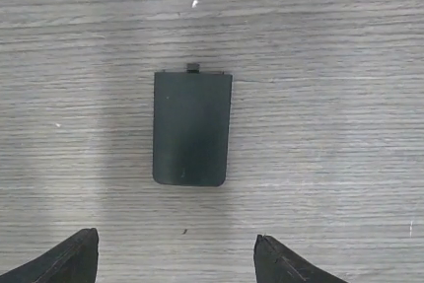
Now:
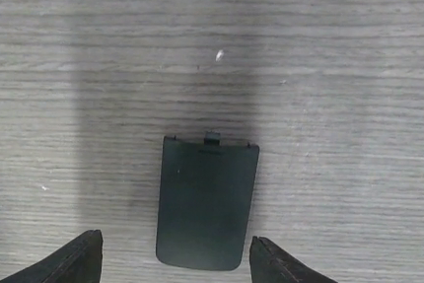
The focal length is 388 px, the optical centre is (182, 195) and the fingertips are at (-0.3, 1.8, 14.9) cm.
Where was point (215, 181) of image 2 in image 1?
[198, 106]
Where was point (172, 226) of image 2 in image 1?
[165, 150]
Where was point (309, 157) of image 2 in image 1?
[273, 82]
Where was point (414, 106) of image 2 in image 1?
[354, 34]
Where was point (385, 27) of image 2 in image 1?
out of view
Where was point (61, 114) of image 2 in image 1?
[71, 60]
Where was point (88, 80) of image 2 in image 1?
[92, 30]
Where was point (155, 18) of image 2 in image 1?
out of view
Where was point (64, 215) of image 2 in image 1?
[74, 148]
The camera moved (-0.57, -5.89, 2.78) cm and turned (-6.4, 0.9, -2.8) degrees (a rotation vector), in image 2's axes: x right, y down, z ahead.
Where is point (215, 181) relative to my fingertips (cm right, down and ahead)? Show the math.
Same point in image 1: (198, 106)
Lens distortion: small
Corrected for the turn = (198, 106) rotated by (6.4, -0.9, 2.8) degrees = (198, 60)
Parallax in y = 60 - 181 = -121 px
Pixels from centre = 60 - 195 = -135 px
Depth = (focal length × move down - pixels from centre × move ahead) / parallax = (388 × (-5.89) - (-135) × 2.78) / (-121) = (-2285.32 - (-375.3)) / (-121) = -1910.02 / (-121) = 15.8 cm
Right of the camera = (x - centre x) × depth / focal length = (215 - 182) × 15.8 / 388 = 1.3 cm
Down from the camera = (y - centre y) × depth / focal length = (181 - 195) × 15.8 / 388 = -0.6 cm
Offset = (right, down, depth) - fingertips = (1.3, -0.6, 15.8) - (-0.3, 1.8, 14.9) = (1.6, -2.4, 0.9) cm
Would the fingertips close on that exact spot? no
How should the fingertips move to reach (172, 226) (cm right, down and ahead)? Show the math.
Same point in image 1: (165, 150)
Lens distortion: small
Corrected for the turn = (165, 150) rotated by (6.4, -0.9, 2.8) degrees = (162, 104)
Parallax in y = 104 - 226 = -122 px
Pixels from centre = 104 - 195 = -91 px
Depth = (focal length × move down - pixels from centre × move ahead) / parallax = (388 × (-5.89) - (-91) × 2.78) / (-122) = (-2285.32 - (-252.98)) / (-122) = -2032.34 / (-122) = 16.7 cm
Right of the camera = (x - centre x) × depth / focal length = (172 - 182) × 16.7 / 388 = -0.4 cm
Down from the camera = (y - centre y) × depth / focal length = (226 - 195) × 16.7 / 388 = 1.3 cm
Offset = (right, down, depth) - fingertips = (-0.4, 1.3, 16.7) - (-0.3, 1.8, 14.9) = (-0.1, -0.5, 1.8) cm
Would the fingertips close on that exact spot? maybe
